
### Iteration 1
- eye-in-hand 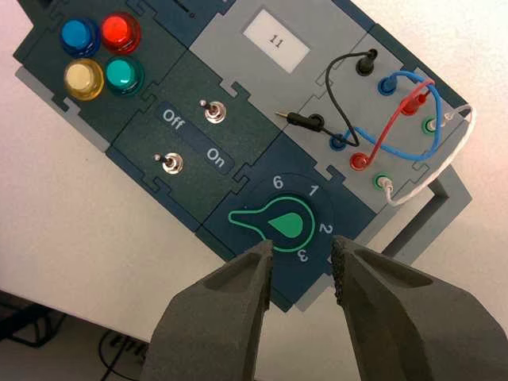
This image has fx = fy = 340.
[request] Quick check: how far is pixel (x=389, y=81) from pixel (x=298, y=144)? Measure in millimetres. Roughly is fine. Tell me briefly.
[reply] Best guess: 84 mm.

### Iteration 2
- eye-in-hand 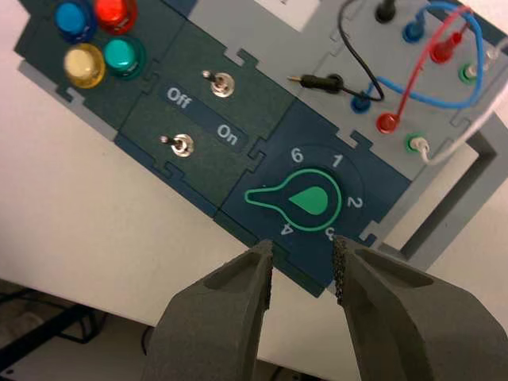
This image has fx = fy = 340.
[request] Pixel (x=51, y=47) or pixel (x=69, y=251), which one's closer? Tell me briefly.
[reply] Going with pixel (x=51, y=47).

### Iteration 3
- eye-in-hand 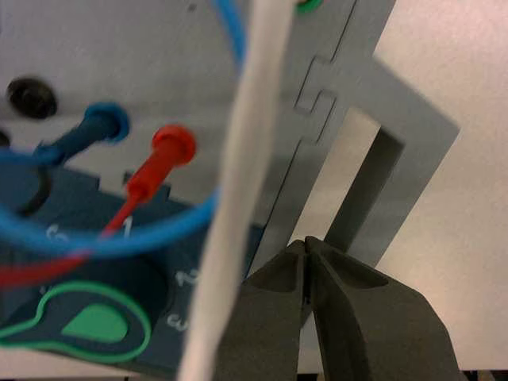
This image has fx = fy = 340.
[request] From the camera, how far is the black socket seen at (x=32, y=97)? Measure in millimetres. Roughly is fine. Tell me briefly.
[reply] I'd estimate 123 mm.

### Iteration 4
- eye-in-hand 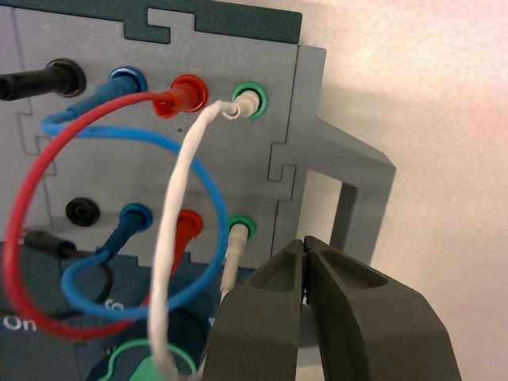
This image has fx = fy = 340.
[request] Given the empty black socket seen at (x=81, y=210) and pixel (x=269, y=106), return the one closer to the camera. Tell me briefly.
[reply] Looks like pixel (x=269, y=106).
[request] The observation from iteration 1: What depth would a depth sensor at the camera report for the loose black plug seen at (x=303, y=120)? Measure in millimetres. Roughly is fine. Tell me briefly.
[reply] Roughly 256 mm from the viewpoint.
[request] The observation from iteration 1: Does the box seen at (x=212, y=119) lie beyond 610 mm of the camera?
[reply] no

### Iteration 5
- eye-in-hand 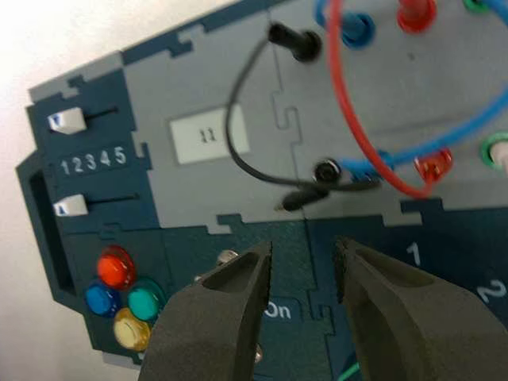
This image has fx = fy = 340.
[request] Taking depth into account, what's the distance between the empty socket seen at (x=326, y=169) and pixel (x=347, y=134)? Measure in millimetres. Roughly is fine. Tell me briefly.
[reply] Looks like 19 mm.
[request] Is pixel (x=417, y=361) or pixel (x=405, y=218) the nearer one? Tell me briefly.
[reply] The nearer one is pixel (x=417, y=361).
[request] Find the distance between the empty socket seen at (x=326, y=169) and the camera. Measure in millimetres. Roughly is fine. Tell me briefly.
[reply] The camera is 155 mm from the empty socket seen at (x=326, y=169).
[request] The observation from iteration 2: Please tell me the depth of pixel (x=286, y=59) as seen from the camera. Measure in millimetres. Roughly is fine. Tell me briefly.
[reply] About 238 mm.

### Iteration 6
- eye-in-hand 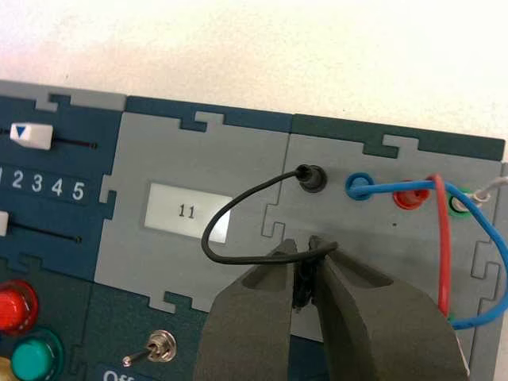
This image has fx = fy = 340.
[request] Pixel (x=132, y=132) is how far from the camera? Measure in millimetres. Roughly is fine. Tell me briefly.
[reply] It's 202 mm away.
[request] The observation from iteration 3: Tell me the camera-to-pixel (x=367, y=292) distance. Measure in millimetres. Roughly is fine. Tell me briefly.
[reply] About 84 mm from the camera.
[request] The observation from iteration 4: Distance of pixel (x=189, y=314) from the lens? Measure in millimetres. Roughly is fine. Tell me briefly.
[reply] 184 mm.
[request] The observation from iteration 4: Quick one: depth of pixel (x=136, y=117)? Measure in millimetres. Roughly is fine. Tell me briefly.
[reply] Roughly 147 mm from the viewpoint.
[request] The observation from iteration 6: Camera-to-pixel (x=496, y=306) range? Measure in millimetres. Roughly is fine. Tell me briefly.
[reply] About 140 mm.
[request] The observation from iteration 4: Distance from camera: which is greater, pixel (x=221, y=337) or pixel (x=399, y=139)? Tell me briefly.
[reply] That's pixel (x=399, y=139).
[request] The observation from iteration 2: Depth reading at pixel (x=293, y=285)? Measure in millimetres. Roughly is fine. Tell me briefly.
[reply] I'd estimate 345 mm.
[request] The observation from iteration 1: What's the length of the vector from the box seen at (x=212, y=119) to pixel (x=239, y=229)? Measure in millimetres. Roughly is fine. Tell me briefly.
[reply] About 92 mm apart.
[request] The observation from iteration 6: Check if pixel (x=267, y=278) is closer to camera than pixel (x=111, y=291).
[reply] yes
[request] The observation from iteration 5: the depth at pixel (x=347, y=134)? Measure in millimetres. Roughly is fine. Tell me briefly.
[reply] Approximately 149 mm.
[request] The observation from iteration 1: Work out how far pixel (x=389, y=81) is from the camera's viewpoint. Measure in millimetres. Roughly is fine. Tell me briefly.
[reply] Approximately 249 mm.
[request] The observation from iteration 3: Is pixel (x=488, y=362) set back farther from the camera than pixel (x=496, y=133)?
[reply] yes
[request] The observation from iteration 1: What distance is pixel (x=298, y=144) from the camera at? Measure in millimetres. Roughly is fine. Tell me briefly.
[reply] About 268 mm.
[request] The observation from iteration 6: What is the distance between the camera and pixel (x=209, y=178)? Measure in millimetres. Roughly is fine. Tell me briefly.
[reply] Pixel (x=209, y=178) sits about 187 mm away.
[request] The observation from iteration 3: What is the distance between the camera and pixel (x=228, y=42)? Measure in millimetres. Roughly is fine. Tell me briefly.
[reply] Somewhere near 110 mm.
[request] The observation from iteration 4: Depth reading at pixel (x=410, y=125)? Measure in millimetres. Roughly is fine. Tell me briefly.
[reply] Looks like 225 mm.
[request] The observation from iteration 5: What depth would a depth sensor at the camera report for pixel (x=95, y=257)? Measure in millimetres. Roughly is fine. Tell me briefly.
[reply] Somewhere near 263 mm.
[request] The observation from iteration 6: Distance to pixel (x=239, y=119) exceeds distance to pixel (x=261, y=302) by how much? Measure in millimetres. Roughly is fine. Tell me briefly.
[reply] Around 103 mm deeper.
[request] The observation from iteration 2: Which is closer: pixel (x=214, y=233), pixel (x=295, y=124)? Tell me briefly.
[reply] Pixel (x=295, y=124) is closer.
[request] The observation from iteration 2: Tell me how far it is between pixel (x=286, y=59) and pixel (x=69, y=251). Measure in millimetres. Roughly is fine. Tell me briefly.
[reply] That's roughly 327 mm.
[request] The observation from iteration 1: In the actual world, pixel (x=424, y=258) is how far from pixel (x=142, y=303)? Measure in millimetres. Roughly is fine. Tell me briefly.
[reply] It comes to 312 mm.
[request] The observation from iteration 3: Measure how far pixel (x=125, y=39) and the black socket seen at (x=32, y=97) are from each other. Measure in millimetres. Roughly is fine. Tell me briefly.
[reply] About 40 mm apart.
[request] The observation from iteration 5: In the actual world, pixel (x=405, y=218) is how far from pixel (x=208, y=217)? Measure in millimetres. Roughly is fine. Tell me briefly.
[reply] About 108 mm apart.
